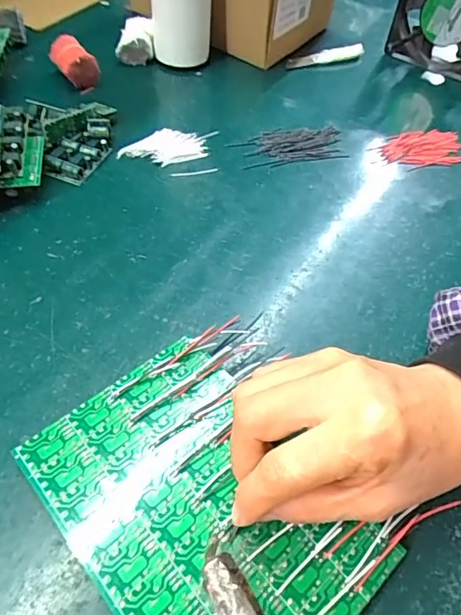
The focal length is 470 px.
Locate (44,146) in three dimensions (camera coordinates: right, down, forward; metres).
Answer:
(-0.159, -0.137, 0.397)

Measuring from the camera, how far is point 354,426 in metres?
0.182

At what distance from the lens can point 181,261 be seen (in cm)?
35.6

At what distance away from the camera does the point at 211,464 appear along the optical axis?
24.8 cm

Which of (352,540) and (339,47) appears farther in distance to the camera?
(339,47)

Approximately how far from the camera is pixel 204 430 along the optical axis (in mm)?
259

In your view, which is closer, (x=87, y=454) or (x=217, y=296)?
(x=87, y=454)

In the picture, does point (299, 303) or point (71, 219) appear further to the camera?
point (71, 219)

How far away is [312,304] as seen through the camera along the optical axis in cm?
33.6

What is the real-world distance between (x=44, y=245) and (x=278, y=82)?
1.081 feet

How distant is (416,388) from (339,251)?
18.2cm

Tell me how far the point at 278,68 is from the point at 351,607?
1.733 ft

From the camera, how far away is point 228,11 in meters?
0.532

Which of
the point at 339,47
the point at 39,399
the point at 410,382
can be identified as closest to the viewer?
the point at 410,382

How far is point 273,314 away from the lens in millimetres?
327

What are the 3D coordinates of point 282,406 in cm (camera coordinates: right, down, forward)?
(2.2, 4.3, 20.3)

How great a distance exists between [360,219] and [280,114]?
0.166 meters

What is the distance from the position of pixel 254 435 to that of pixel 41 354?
161mm

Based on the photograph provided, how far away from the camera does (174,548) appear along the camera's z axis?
0.221 meters

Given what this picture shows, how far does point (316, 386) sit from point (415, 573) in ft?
0.388

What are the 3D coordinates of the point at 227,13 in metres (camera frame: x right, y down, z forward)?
(-0.003, -0.338, 0.537)

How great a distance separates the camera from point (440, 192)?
426mm

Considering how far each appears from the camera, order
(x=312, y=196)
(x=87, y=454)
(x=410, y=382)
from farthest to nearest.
(x=312, y=196) → (x=87, y=454) → (x=410, y=382)
